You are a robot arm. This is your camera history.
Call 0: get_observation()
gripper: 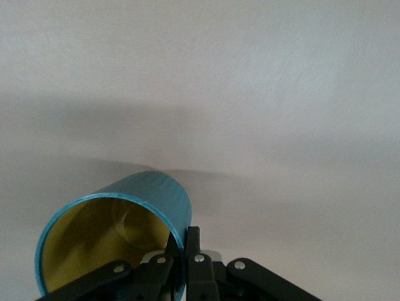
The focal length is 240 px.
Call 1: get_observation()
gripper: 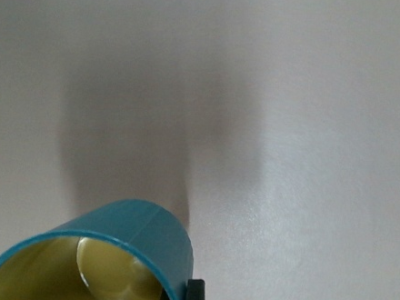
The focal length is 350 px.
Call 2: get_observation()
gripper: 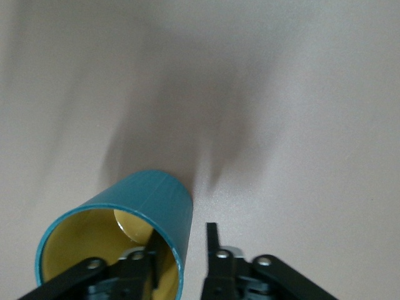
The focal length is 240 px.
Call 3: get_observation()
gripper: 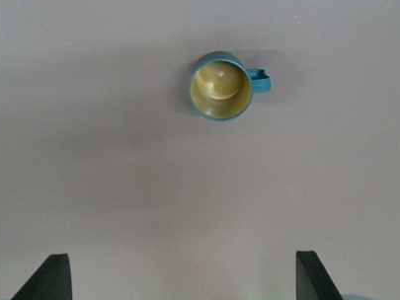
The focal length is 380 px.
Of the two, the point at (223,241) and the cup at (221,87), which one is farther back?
The point at (223,241).
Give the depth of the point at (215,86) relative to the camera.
Roughly 22.3 inches.
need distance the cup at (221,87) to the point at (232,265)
Roughly 12.9 inches.
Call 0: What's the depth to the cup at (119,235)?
Roughly 8.1 inches.
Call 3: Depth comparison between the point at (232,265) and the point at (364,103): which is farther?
The point at (232,265).
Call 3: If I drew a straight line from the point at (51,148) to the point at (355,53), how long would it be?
Roughly 19.5 inches.
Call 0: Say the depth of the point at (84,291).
Roughly 3.7 inches.
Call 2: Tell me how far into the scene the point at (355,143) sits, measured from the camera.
Roughly 8.1 inches.
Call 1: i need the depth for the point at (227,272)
Roughly 10.0 inches.
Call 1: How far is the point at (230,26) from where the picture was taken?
Roughly 9.4 inches.
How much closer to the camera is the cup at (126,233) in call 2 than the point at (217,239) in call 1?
1.6 inches.
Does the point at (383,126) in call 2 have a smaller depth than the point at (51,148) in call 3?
Yes.
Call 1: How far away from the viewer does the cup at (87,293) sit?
Roughly 7.9 inches.
